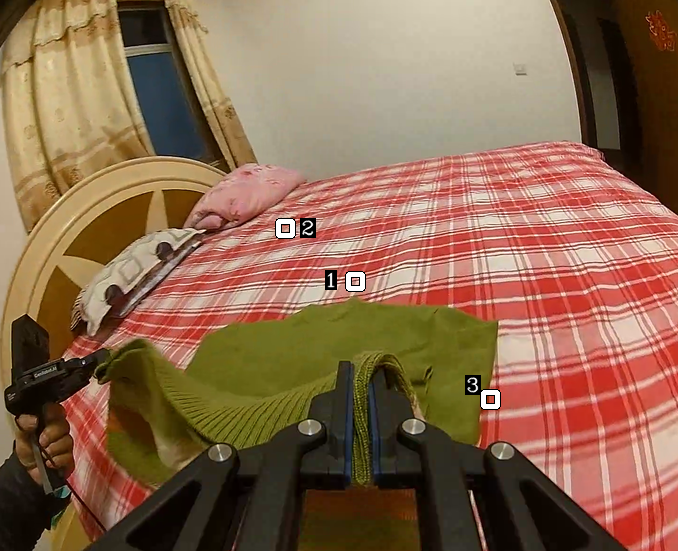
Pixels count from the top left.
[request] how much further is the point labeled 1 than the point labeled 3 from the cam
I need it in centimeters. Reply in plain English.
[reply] How much farther the point labeled 1 is than the point labeled 3 from the camera: 27.1 cm.
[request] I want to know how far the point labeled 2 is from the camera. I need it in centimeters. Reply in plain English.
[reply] Measured from the camera, the point labeled 2 is 87.6 cm away.
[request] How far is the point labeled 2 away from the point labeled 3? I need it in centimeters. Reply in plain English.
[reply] The real-world distance between the point labeled 2 and the point labeled 3 is approximately 75.9 cm.
